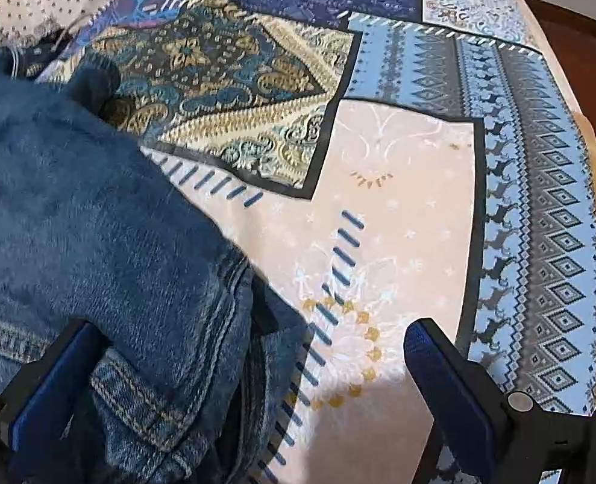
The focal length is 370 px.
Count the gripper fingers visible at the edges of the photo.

There are two gripper fingers visible.

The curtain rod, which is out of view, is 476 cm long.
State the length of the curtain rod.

The curtain rod is 476 cm long.

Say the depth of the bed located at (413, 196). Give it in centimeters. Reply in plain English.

The camera is 19.5 cm from the bed located at (413, 196).

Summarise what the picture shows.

A gripper with two dark fingers is held over a piece of blue denim clothing lying on a patchwork-patterned fabric cover.

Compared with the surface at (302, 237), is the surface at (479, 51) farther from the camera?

Yes

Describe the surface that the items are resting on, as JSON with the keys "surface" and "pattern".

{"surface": "patterned fabric cover", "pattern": "patchwork-style print with peach, blue, grey and paisley sections"}

